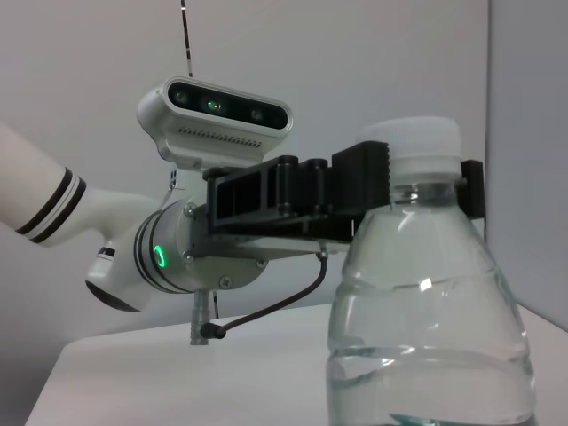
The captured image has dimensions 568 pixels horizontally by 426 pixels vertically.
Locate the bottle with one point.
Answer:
(426, 310)

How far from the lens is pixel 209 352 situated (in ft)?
2.107

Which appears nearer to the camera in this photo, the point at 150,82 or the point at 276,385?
the point at 276,385

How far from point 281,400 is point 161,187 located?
1.013 feet

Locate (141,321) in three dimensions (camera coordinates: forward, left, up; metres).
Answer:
(0.732, 0.201, -0.145)

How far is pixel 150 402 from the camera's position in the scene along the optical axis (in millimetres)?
541

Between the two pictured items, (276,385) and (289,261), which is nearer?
(276,385)

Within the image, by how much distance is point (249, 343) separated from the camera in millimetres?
661

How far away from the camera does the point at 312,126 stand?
715 millimetres

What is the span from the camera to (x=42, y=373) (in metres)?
0.697

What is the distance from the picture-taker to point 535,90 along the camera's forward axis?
25.89 inches

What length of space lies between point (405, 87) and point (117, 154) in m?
0.386

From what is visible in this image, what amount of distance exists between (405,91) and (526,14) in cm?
16.8

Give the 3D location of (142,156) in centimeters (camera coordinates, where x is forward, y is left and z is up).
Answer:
(67.2, 18.4, 7.2)

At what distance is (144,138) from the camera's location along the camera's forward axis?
2.191ft

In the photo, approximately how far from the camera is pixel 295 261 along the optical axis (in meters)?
0.764

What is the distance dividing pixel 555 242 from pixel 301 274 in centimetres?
32.9

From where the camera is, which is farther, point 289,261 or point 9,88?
point 289,261
